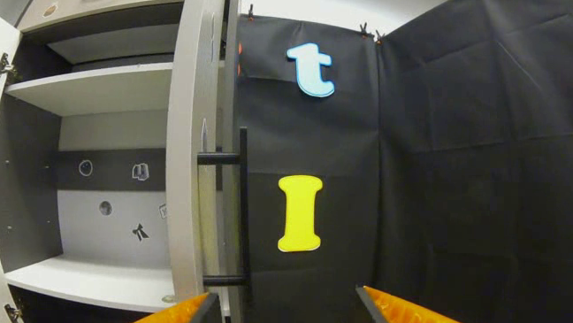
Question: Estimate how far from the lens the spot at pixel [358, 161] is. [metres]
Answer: 1.014 metres.

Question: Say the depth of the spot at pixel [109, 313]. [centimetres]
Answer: 54.3 centimetres.

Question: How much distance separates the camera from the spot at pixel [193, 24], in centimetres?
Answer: 15.8 centimetres.

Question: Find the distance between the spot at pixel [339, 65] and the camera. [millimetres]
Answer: 1059 millimetres.

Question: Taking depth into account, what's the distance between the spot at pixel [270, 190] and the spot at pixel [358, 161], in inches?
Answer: 13.6 inches.

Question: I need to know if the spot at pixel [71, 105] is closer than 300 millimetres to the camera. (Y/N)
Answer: N.

